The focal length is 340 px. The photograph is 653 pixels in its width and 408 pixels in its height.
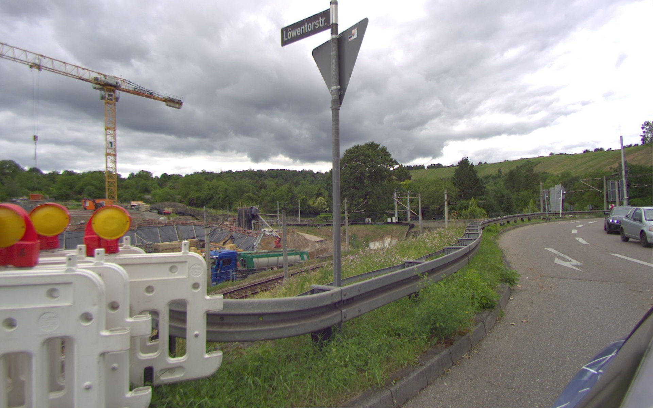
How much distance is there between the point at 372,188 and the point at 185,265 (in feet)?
154

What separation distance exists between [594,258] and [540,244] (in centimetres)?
378

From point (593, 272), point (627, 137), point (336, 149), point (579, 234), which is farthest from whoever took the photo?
point (627, 137)

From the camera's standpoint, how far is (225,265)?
3072cm

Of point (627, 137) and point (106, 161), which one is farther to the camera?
point (106, 161)

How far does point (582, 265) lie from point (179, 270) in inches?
1545

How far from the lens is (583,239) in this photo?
14.5 meters

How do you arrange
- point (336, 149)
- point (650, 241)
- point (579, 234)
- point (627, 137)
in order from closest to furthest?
1. point (336, 149)
2. point (650, 241)
3. point (579, 234)
4. point (627, 137)

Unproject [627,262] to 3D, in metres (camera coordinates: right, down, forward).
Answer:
(8.05, 1.58, 8.90)

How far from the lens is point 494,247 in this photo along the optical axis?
1013 centimetres

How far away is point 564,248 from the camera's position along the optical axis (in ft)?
38.3

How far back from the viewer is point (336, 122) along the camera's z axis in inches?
133

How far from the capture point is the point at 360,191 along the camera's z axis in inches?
3132

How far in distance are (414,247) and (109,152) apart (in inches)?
2876

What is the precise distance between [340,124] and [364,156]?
77.1m

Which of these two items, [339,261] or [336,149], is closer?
[336,149]

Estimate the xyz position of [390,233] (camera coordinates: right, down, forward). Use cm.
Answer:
(1250, 583, 6206)

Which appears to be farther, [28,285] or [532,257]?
[28,285]

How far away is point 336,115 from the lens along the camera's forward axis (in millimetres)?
3400

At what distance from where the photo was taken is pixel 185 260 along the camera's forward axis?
4495cm

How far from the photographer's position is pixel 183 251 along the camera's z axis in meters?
56.1

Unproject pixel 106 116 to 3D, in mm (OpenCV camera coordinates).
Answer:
(-42826, -15894, 67035)

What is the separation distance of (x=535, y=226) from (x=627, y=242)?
30.8 feet
